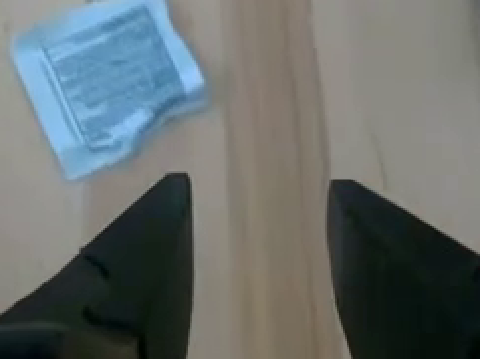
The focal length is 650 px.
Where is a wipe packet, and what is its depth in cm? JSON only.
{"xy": [106, 64], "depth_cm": 20.4}
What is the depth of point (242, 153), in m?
0.208
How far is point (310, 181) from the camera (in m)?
0.210
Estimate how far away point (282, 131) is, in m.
0.212
